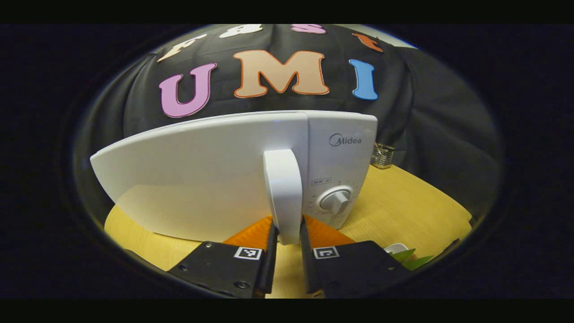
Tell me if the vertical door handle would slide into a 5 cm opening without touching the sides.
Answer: yes
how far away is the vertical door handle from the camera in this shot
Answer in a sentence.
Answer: The vertical door handle sits about 9.2 cm away.
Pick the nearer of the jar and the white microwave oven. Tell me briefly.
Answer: Should be the white microwave oven.
